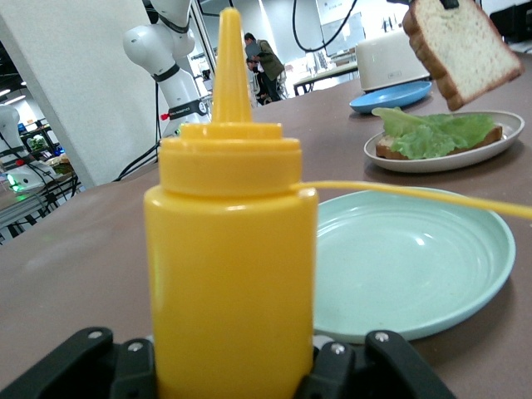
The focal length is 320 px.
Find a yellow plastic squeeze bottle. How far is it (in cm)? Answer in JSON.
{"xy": [229, 266], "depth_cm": 7.7}
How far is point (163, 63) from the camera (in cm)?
95.6
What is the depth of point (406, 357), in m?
0.094
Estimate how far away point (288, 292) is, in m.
0.085
